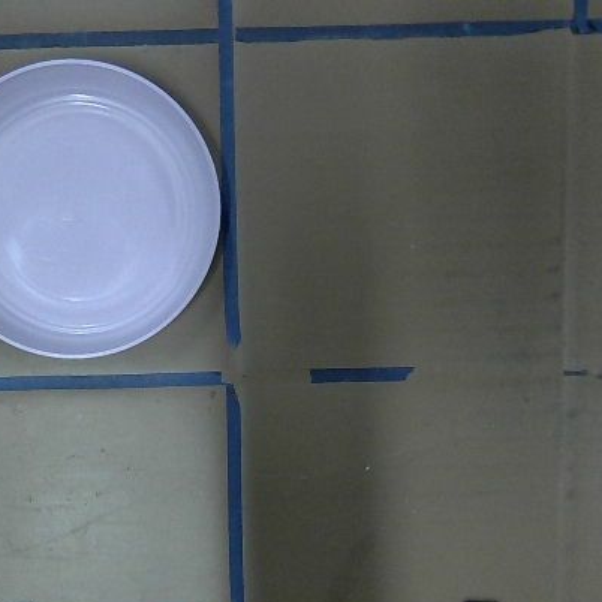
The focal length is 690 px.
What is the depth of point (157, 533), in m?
0.511
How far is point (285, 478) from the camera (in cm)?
50.7
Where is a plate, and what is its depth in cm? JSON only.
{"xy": [72, 205], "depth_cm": 48.9}
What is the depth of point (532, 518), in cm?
50.8
